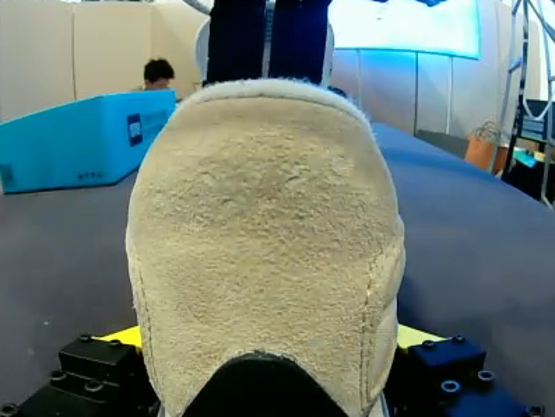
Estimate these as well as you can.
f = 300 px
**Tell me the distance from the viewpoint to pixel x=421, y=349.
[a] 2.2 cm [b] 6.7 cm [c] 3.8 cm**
[b] 6.7 cm

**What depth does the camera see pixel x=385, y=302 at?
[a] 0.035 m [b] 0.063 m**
[b] 0.063 m

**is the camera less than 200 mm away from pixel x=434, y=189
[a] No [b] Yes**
[a] No

